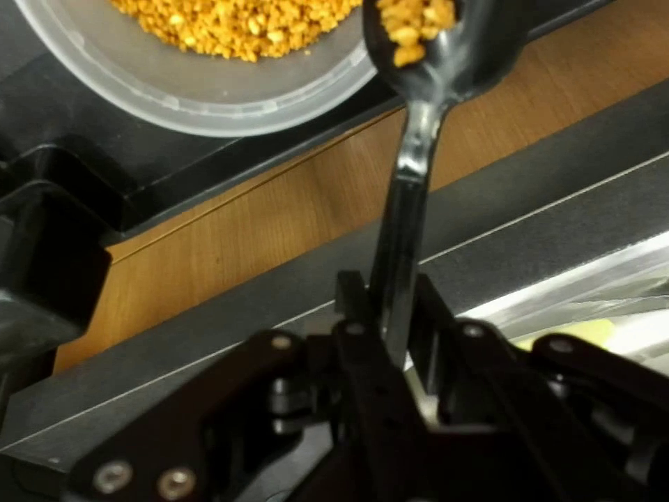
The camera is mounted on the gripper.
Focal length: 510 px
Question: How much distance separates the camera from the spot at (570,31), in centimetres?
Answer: 32.8 centimeters

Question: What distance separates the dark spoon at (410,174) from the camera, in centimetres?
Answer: 14.4 centimeters

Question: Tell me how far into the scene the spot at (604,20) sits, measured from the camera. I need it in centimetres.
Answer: 32.1 centimeters

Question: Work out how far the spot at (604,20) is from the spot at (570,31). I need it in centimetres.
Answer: 1.8 centimeters

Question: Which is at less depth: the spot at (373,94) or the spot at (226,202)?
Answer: The spot at (373,94)

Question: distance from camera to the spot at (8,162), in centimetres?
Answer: 21.1 centimeters

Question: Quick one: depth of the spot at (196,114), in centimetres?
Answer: 17.2 centimeters

